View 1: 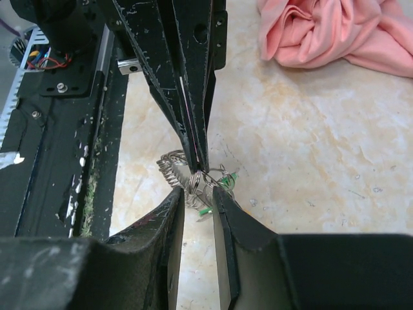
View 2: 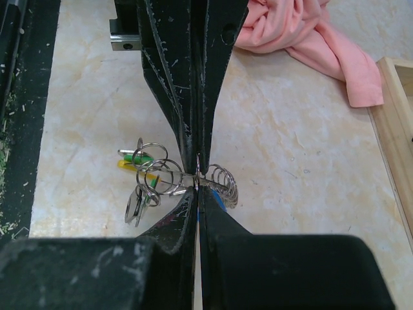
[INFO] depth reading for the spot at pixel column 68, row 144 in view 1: 32.5 centimetres
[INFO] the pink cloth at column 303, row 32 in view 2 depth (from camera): 36.4 centimetres
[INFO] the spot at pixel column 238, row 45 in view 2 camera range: 34.3 centimetres
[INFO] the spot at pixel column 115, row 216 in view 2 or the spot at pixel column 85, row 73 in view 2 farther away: The spot at pixel column 85, row 73 in view 2
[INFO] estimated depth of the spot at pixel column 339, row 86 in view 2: 41.0 centimetres
